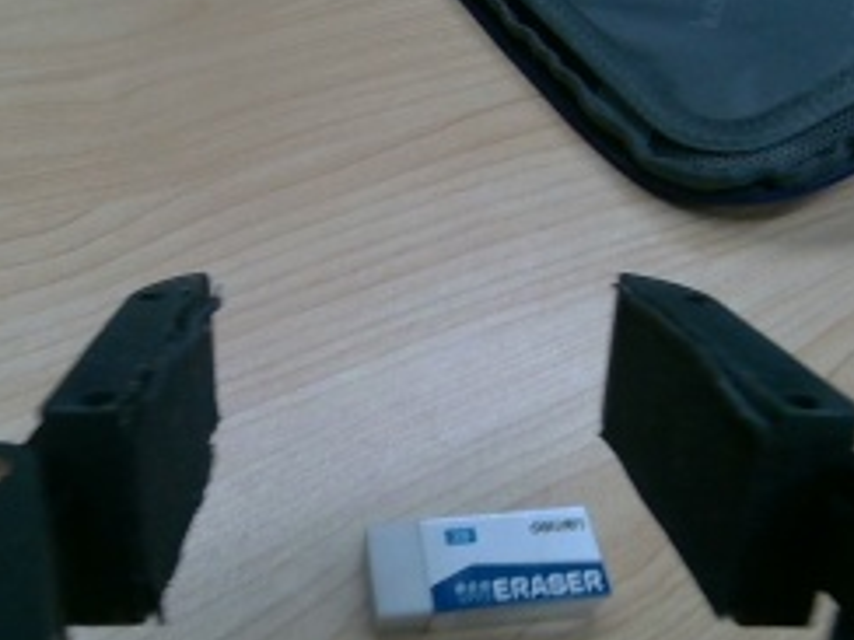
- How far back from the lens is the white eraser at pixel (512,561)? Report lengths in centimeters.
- 13.7 cm
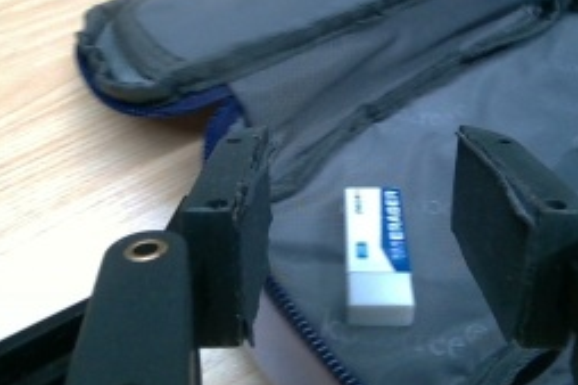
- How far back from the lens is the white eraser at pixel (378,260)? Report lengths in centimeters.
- 14.6 cm
